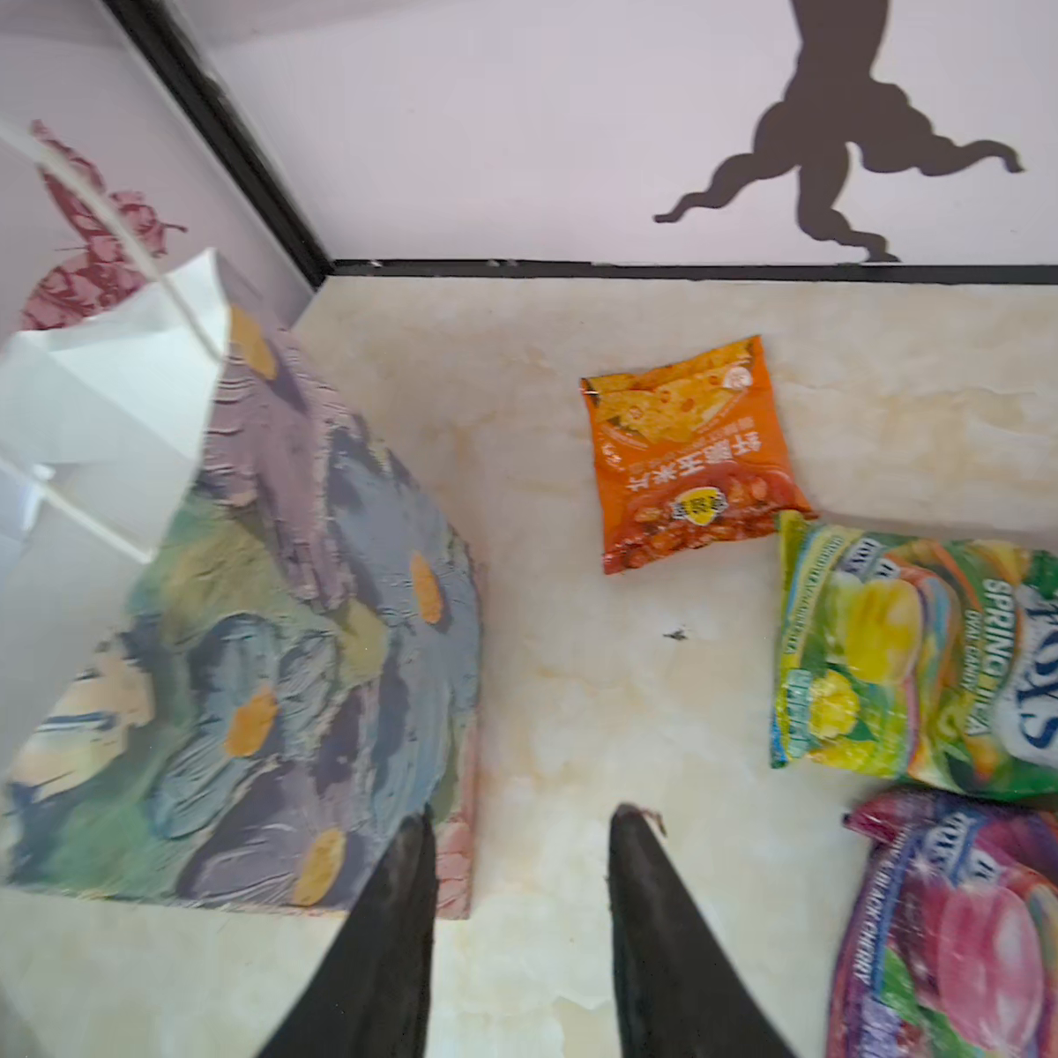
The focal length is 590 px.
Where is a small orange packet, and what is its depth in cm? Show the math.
Pixel: (689, 448)
Opposite edges: (596, 477), (781, 431)
Size in the image = √((781 − 596)² + (477 − 431)²) = 191 px
True size ≈ 12.6 cm
Depth = focal length × true size ÷ size in the image = 590 × 12.6 ÷ 191 = 38.9 cm
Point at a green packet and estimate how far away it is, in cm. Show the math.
Pixel: (949, 651)
Opposite edges: (943, 788), (971, 540)
Size in the image = √((971 − 943)² + (788 − 540)²) = 250 px
True size ≈ 11.4 cm
Depth = focal length × true size ÷ size in the image = 590 × 11.4 ÷ 250 = 26.9 cm
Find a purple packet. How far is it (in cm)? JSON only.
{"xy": [1051, 935], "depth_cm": 22.3}
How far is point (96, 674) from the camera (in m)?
0.142
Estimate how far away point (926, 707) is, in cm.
27.0
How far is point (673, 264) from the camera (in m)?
0.559
